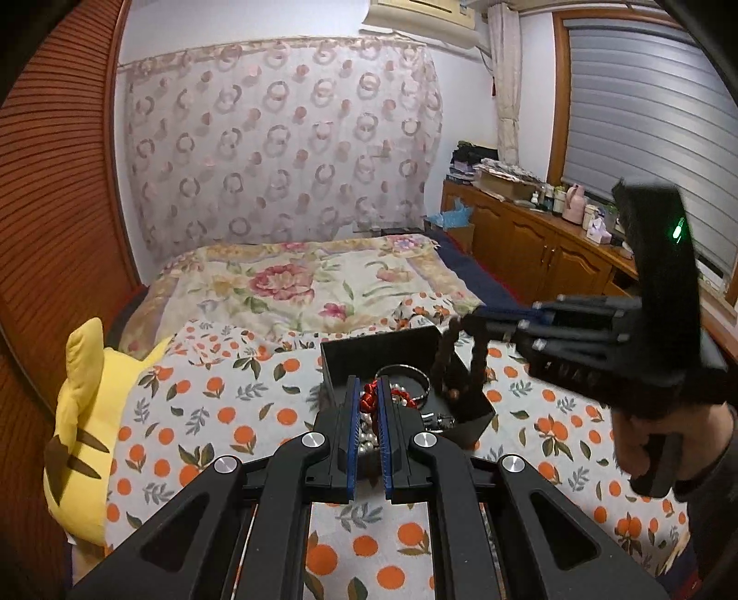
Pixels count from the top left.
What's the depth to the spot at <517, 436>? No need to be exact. 25 cm
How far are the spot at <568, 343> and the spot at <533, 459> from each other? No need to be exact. 19 cm
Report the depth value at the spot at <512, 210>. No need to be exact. 149 cm
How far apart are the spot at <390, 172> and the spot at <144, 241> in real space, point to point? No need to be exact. 193 cm
